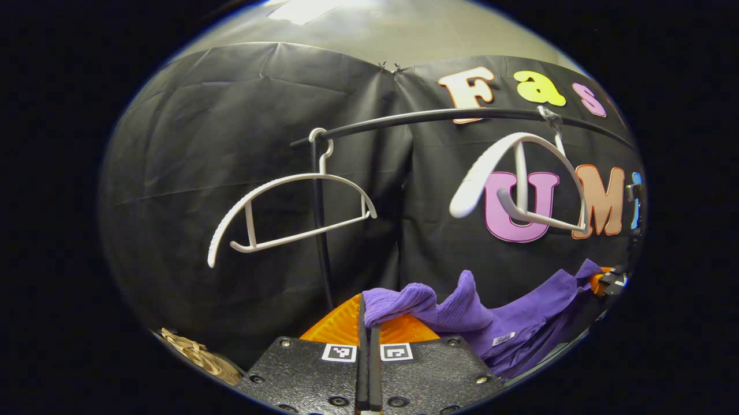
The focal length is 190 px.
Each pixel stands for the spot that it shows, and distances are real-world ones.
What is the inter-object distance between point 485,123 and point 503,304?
0.779 meters

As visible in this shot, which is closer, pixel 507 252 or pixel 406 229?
pixel 507 252

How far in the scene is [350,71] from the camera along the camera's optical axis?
0.593 meters

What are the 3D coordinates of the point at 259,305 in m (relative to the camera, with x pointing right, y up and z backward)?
(-0.295, -0.292, -0.371)

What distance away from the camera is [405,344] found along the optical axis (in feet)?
0.201

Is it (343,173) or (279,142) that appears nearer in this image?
(279,142)

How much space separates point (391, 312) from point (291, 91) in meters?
0.636

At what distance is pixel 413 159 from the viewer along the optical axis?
29.40 inches

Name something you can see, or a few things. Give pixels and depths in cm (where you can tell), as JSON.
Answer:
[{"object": "dark rail", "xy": [439, 117], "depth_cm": 18.6}, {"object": "purple garment", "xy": [462, 314]}]

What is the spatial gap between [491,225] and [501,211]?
0.065m

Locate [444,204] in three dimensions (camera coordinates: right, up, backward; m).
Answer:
(0.285, 0.022, -0.654)

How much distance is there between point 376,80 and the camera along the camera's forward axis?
0.698 metres

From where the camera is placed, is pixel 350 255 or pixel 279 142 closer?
pixel 279 142

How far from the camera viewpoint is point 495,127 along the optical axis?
49.8 cm

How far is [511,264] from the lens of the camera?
0.480 meters

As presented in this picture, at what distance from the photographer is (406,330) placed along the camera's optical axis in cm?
8.2

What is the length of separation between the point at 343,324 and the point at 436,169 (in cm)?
70.3

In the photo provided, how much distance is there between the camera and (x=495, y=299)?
49.0 centimetres
